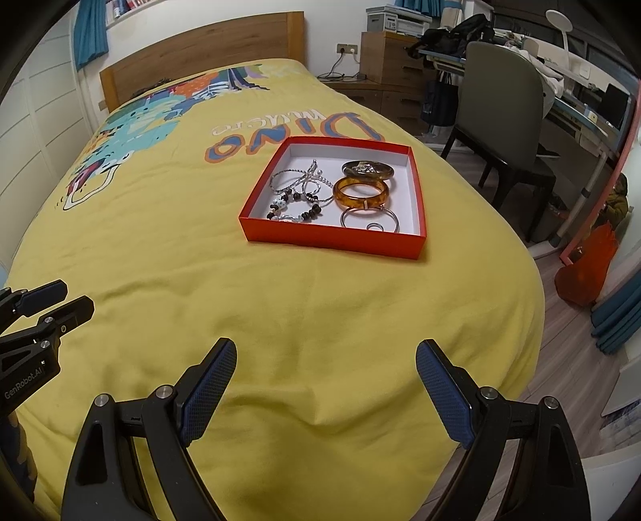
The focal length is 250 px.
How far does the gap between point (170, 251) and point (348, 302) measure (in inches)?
9.06

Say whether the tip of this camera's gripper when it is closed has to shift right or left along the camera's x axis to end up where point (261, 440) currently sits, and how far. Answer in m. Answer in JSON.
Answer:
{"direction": "left", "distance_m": 0.047}

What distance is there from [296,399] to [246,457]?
62 mm

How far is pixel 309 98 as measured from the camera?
0.678 metres

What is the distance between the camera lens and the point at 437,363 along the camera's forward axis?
0.294ft

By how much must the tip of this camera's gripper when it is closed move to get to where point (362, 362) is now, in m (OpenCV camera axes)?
(0.029, 0.037, 0.068)

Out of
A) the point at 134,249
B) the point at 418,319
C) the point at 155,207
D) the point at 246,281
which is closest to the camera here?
the point at 418,319

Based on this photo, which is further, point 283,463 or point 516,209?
point 516,209

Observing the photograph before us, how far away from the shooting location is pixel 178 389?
0.069 meters

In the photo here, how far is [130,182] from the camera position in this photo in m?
0.380

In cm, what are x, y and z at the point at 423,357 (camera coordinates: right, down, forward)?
(4.5, 3.8, 10.3)

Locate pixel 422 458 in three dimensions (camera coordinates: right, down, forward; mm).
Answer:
(89, 171, 170)

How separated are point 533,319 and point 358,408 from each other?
0.838ft

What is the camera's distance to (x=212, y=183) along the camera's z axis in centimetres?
35.0

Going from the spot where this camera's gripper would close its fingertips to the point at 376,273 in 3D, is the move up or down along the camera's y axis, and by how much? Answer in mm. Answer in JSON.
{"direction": "up", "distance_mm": 37}

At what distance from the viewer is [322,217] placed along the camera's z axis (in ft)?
0.994

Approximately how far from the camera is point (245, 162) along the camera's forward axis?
384 mm

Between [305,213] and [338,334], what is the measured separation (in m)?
0.159

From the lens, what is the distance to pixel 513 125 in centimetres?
55.8

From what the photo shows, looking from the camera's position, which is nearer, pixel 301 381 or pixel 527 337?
pixel 301 381

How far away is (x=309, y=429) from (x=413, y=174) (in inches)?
12.97

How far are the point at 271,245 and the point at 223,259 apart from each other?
0.188 ft

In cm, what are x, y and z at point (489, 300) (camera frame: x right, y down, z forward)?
(18.0, 2.9, 23.0)

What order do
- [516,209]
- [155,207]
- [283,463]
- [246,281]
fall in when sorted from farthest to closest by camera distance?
[516,209], [155,207], [246,281], [283,463]

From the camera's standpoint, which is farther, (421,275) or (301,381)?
(421,275)

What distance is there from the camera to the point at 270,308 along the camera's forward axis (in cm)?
22.1

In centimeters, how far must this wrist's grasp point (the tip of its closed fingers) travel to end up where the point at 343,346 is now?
8.0
